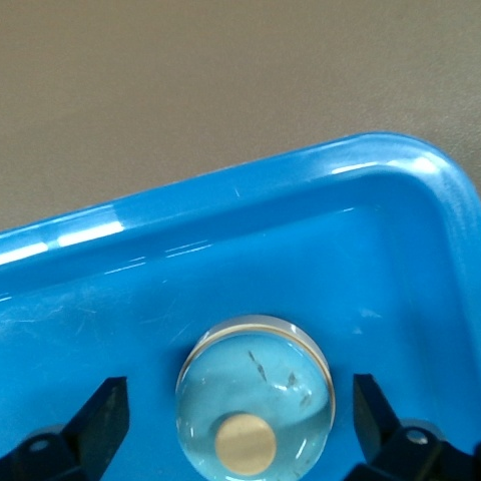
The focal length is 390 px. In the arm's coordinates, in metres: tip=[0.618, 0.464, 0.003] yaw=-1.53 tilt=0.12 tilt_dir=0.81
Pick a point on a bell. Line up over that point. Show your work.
Bell: at (255, 399)
Going straight down, the gripper lands at: (240, 383)
Offset right in the image ≈ 0.010 m
Offset up in the image ≈ 0.008 m, after correcting for the viewing angle (in raw pixels, the point is below the landing spot)
Image right, in the arm's axes = (cos(yaw), sin(yaw)) = (cos(-1.53), sin(-1.53)) = (0.041, -0.999)
Image up, in the arm's axes = (-sin(yaw), cos(yaw)) = (0.999, 0.041)
Move = offset right · image right + offset up · image up = 0.010 · (0.041, -0.999) + 0.008 · (0.999, 0.041) = (0.008, -0.010) m
New position = tip + move = (0.618, 0.464) + (0.008, -0.010) = (0.626, 0.454) m
Length of the move = √(0.008² + (-0.010)²) = 0.013 m
Lined up before moving (within 0.02 m)? 0.013 < 0.02, so yes
